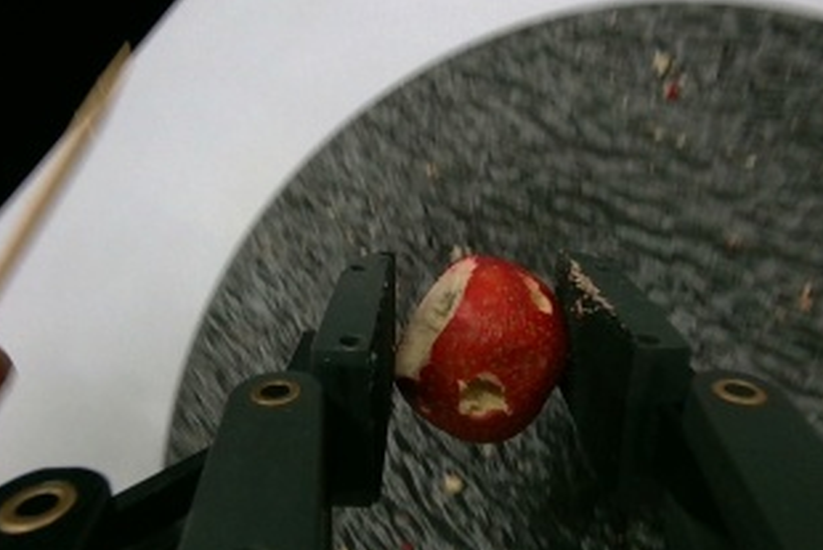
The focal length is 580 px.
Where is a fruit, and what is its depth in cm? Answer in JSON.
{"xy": [481, 344], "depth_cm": 9.3}
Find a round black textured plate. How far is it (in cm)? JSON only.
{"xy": [726, 144], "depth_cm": 13.7}
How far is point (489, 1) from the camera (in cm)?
24.3
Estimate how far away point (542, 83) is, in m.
0.174
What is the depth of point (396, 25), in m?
0.272
